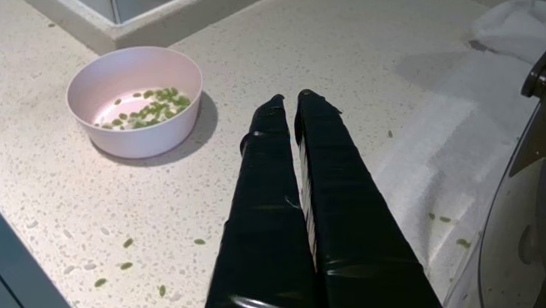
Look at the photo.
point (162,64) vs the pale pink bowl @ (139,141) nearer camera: pale pink bowl @ (139,141)
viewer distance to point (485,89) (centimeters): 48.1
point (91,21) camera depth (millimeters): 497
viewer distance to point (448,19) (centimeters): 58.7
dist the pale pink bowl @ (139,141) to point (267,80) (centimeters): 16.3
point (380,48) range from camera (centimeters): 54.2
